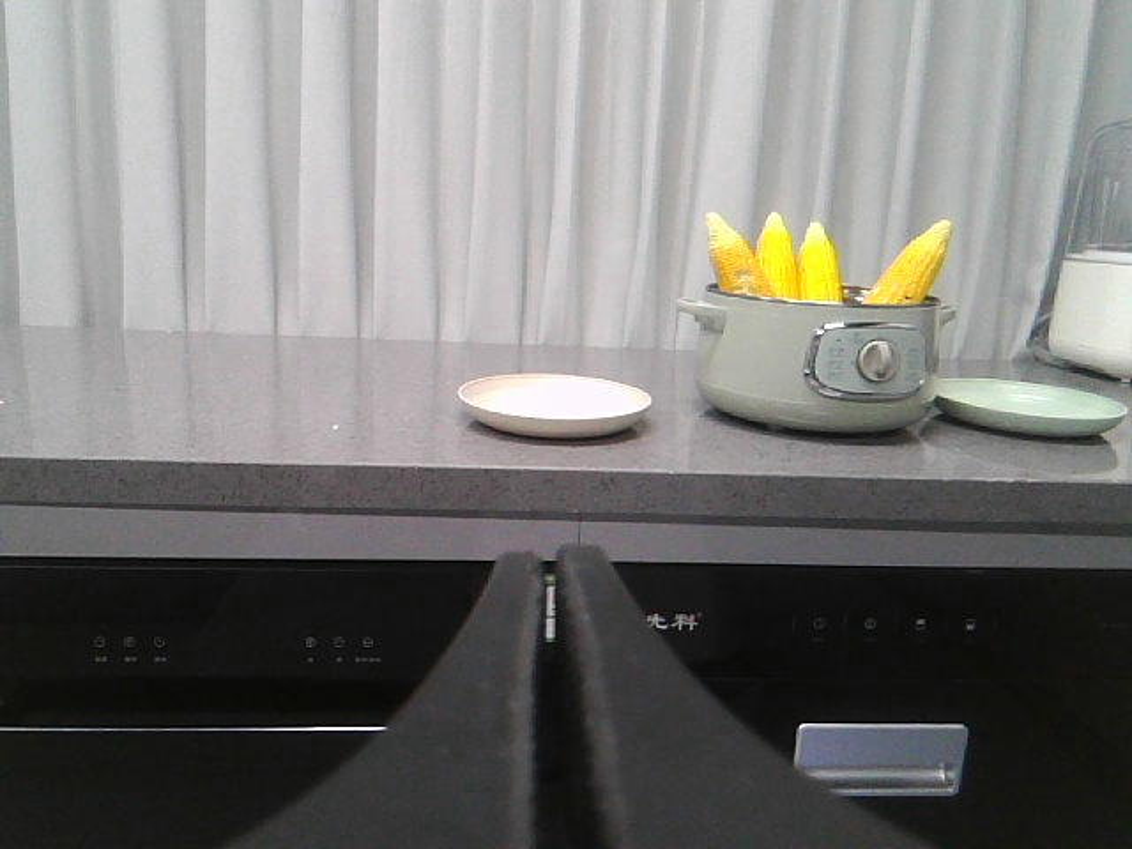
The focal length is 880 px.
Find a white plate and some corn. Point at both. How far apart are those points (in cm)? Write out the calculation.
White plate: at (572, 416), depth ~ 82.5 cm
Corn: at (906, 282), depth ~ 93.3 cm
Gap in the image plane ~ 38.2 cm
Depth gap = 93.3 - 82.5 = 10.8 cm
Distance = sqrt(gap in the image plane**2 + depth gap**2) = sqrt(38.2**2 + 10.8**2) = 39.7 cm
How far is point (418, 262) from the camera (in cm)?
131.8
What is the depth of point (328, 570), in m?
0.727
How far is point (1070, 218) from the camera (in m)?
1.303
